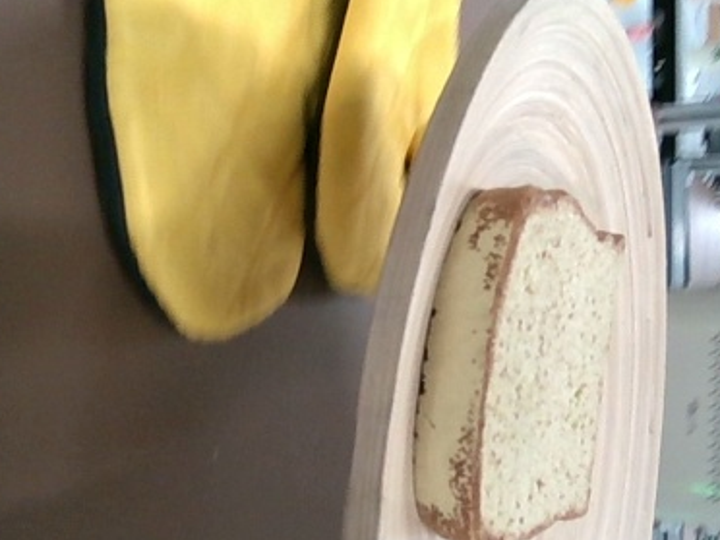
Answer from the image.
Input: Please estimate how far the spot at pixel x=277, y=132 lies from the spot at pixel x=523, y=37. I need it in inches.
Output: 4.2 inches or so.
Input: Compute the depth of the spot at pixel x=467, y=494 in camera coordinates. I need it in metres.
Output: 0.190 metres, roughly.
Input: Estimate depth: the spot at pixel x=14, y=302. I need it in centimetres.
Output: Its depth is about 20.2 centimetres.
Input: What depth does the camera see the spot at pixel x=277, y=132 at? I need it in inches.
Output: Its depth is about 11.2 inches.
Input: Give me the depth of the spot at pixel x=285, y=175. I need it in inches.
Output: 11.4 inches, roughly.
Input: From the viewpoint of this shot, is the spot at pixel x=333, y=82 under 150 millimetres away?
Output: no
